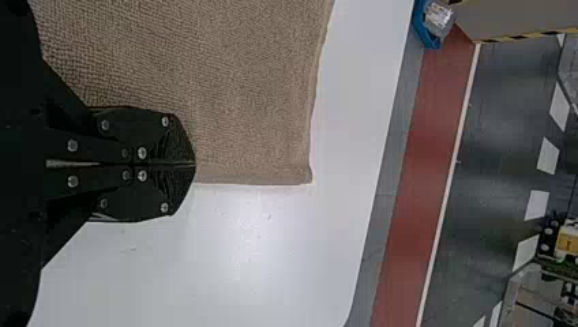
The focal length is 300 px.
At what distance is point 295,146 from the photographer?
26.9 cm

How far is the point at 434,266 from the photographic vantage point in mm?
2745

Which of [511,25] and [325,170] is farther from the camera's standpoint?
[511,25]

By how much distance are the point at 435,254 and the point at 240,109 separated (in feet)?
9.71

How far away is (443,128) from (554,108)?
474.3cm

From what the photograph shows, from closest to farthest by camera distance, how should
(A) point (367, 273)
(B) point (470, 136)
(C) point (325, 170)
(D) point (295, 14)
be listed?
(D) point (295, 14)
(C) point (325, 170)
(A) point (367, 273)
(B) point (470, 136)

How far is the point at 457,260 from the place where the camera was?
124.63 inches

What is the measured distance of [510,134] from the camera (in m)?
3.75

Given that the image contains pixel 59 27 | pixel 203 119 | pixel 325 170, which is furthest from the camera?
pixel 325 170

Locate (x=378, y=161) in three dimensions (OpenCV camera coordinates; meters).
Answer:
(0.104, -0.001, 0.363)

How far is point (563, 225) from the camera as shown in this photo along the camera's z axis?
670.7 cm

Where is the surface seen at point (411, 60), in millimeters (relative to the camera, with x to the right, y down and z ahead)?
(747, -646, 1872)

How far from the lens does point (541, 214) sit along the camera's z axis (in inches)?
251.55

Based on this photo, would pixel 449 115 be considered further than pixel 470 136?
No

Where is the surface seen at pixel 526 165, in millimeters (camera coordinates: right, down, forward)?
(3741, 53, 4698)

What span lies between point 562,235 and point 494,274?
11.124 ft

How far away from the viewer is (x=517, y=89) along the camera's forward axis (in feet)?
11.78

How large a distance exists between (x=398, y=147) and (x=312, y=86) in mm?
1812

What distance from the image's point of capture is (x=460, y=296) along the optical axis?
345.4cm

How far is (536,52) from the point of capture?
3919 mm

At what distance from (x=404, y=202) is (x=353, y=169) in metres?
1.96

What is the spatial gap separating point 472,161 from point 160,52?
3.37 m

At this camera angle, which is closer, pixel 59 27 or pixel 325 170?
pixel 59 27
